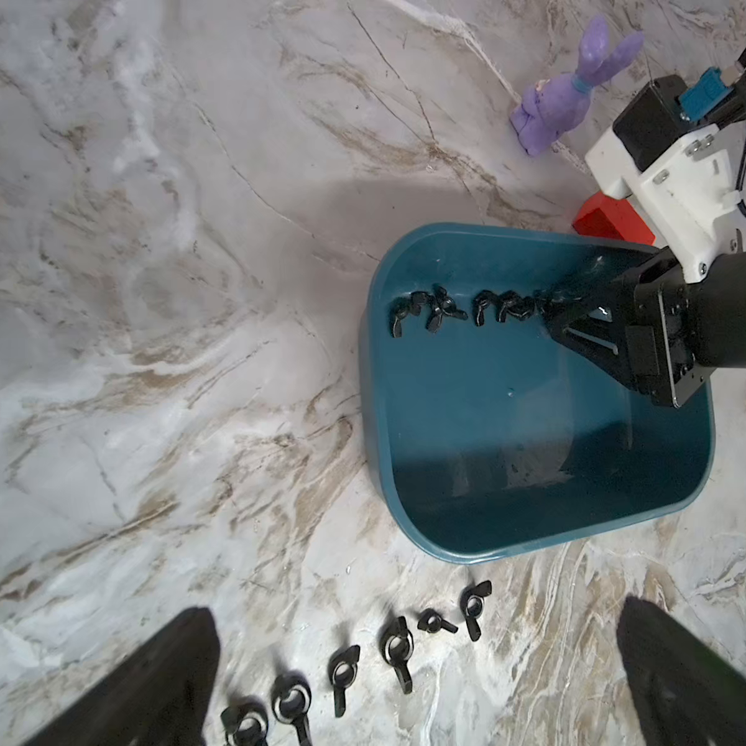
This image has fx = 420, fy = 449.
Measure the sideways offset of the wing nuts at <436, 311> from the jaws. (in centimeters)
right: 1.2 centimeters
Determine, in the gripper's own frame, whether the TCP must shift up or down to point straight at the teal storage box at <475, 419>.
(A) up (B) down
(B)
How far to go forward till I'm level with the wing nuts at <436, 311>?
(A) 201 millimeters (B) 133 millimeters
(A)
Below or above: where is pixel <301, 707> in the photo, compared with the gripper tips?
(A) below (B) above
(A)
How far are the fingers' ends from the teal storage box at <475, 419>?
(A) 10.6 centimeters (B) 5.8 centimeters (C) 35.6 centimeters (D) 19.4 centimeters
(D)
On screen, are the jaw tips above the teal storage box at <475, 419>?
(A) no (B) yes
(A)
